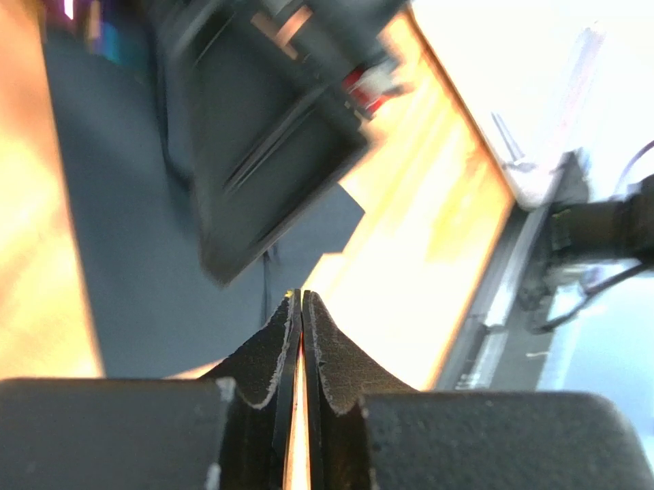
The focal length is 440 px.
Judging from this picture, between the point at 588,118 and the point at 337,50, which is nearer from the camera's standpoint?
the point at 337,50

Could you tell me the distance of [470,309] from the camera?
0.38 metres

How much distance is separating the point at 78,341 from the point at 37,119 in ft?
0.33

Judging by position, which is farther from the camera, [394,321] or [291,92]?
[394,321]

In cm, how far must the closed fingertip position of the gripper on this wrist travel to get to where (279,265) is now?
11.3

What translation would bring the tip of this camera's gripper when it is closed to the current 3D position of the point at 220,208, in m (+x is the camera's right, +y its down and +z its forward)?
(-0.028, -0.033, 0.003)

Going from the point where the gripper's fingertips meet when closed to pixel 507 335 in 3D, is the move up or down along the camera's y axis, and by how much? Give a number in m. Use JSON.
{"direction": "down", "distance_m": 0.062}

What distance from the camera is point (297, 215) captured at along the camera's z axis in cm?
15.0

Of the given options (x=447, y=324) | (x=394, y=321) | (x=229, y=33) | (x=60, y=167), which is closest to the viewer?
(x=229, y=33)

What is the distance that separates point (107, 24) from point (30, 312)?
0.14 m

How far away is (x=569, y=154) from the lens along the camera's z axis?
19.54 inches

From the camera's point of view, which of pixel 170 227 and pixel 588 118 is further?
pixel 588 118

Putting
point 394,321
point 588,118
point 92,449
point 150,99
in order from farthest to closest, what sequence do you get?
point 588,118, point 394,321, point 150,99, point 92,449

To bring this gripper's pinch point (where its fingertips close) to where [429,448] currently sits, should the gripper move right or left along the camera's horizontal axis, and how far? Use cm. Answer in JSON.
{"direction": "right", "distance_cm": 1.6}

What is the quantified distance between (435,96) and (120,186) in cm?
25.8

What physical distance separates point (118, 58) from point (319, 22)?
0.12 meters

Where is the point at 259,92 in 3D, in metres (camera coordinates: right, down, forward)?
(-0.021, -0.048, 0.138)

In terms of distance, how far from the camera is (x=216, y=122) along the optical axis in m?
0.14

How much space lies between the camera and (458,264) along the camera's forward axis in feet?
1.22

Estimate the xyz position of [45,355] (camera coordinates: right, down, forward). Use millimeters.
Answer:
(-122, 48, 183)

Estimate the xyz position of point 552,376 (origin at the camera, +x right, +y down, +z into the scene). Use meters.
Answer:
(0.224, 0.131, 0.448)

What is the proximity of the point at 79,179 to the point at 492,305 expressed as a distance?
33.8 centimetres

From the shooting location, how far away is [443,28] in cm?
36.7

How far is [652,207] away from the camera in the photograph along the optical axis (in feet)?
1.25

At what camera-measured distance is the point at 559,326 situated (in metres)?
0.46

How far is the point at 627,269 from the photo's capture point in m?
0.42

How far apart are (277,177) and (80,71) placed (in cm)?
12.3
